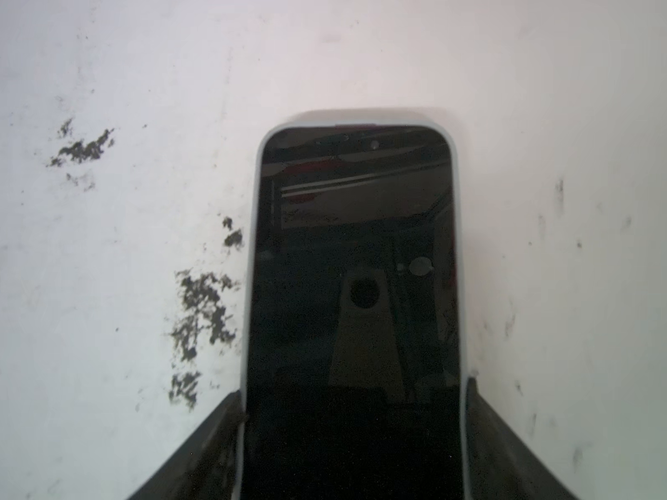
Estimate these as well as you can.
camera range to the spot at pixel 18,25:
14.7 cm.
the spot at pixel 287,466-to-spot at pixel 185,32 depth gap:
4.0 cm.
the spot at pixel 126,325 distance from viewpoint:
11.6 cm.
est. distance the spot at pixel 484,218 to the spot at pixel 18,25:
23.4 cm.
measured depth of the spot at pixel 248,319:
10.3 cm.
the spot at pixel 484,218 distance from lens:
10.4 cm.
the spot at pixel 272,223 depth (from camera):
10.7 cm.
